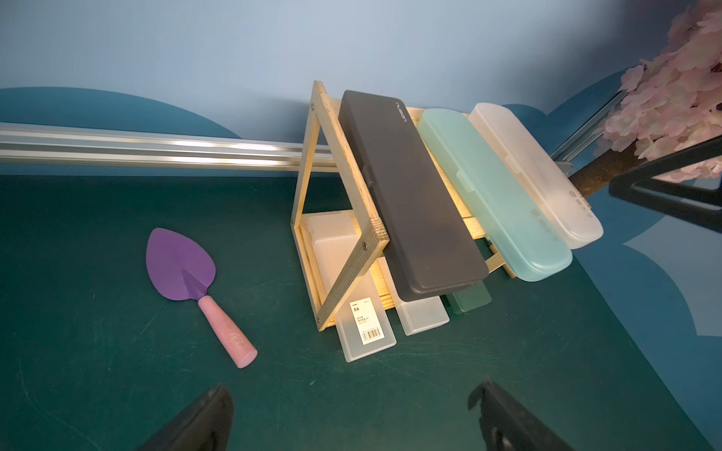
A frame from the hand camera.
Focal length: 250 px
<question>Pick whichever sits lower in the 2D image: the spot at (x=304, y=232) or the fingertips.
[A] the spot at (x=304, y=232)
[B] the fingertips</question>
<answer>B</answer>
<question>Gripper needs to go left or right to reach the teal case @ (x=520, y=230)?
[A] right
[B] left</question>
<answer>A</answer>
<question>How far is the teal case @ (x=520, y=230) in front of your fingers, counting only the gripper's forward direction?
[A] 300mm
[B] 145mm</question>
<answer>B</answer>
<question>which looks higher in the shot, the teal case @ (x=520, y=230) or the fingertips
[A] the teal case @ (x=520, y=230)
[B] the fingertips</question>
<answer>A</answer>
